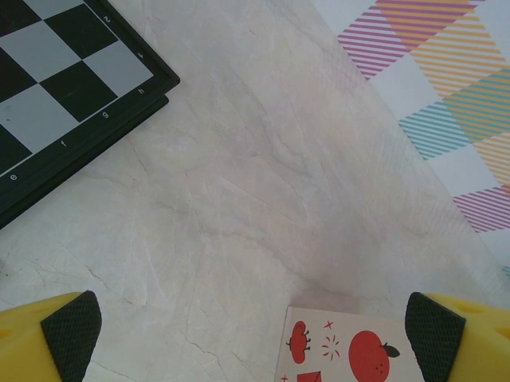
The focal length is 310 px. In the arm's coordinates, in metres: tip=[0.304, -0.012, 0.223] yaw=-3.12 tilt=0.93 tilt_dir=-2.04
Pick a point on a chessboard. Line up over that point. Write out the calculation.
Chessboard: pixel (82, 79)
Where the gripper would land: (119, 304)
Offset right in the image ≈ -0.057 m
Offset up in the image ≈ 0.170 m
Image right, in the arm's axes = (cos(yaw), sin(yaw)) = (cos(-3.12), sin(-3.12)) = (-1.000, -0.022)
Image up, in the arm's axes = (-sin(yaw), cos(yaw)) = (0.022, -1.000)
Move = offset right × image right + offset up × image up = -0.057 × (-1.000, -0.022) + 0.170 × (0.022, -1.000) = (0.061, -0.169) m
New position = tip + move = (0.304, -0.012) + (0.061, -0.169) = (0.365, -0.181) m
Length of the move = √(0.061² + (-0.169)²) = 0.180 m
Already lined up (within 0.02 m)? 0.180 ≥ 0.02, so no
